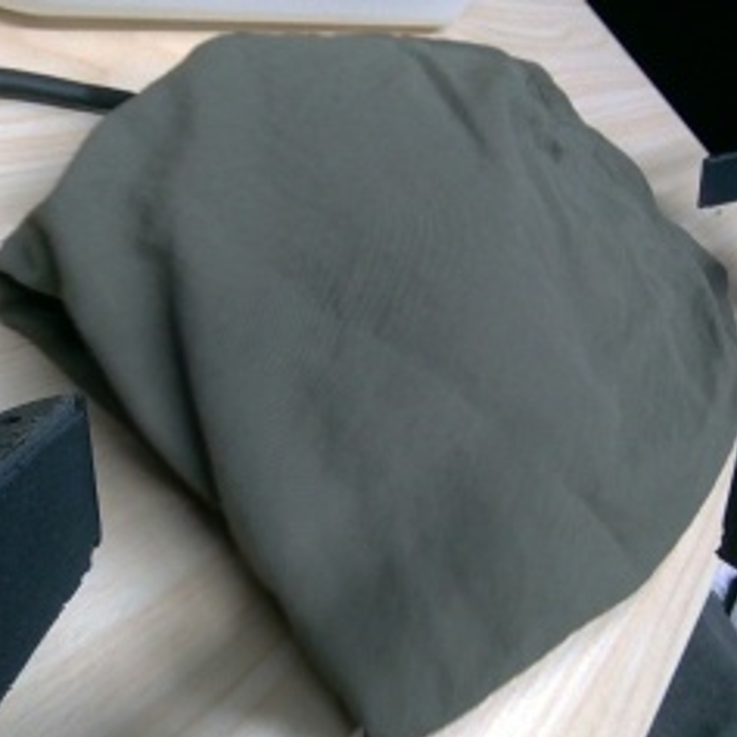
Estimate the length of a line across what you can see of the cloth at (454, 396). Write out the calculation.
True span ≈ 17.4 cm
Endpoints: (168, 72), (627, 592)
Apparent span = √((627 − 168)² + (592 − 72)²) = 694 px
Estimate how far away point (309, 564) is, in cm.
12.4
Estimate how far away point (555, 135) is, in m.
0.234
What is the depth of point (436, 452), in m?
0.143
